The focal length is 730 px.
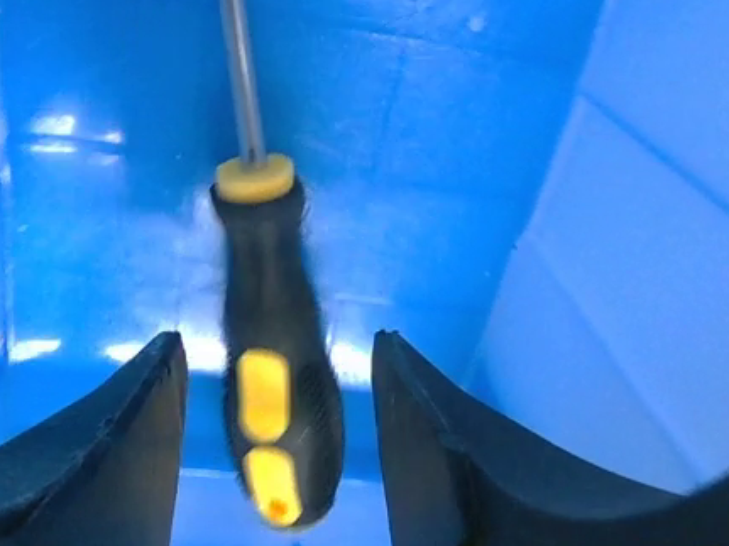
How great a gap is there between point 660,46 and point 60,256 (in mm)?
143

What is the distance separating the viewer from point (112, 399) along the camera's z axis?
10.4cm

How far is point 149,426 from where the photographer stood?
104mm

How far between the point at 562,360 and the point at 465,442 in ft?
0.29

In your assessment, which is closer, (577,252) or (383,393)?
(383,393)

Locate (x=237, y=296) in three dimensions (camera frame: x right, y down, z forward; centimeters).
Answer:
(-2.9, 0.5, 16.4)

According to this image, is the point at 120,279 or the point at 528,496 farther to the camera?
the point at 120,279

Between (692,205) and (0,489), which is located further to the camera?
(692,205)

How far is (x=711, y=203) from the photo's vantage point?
13.5 centimetres

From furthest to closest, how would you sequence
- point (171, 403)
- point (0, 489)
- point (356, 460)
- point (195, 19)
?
1. point (356, 460)
2. point (195, 19)
3. point (171, 403)
4. point (0, 489)

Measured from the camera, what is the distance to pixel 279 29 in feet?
0.51

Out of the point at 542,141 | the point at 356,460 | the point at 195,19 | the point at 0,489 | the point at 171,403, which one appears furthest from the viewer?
the point at 356,460

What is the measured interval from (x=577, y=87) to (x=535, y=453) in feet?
0.36

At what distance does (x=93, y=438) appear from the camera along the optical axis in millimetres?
89

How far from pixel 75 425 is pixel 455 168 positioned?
0.12m

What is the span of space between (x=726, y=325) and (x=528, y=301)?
0.06 metres

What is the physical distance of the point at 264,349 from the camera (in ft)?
0.53

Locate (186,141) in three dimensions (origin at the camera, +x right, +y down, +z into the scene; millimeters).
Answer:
(-41, -31, 166)

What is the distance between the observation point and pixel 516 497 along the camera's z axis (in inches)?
2.73

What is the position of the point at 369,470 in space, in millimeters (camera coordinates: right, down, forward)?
(1, 61, 226)

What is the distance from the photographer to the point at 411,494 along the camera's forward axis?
0.345 ft

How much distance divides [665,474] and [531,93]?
8.7cm

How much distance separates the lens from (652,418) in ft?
0.48
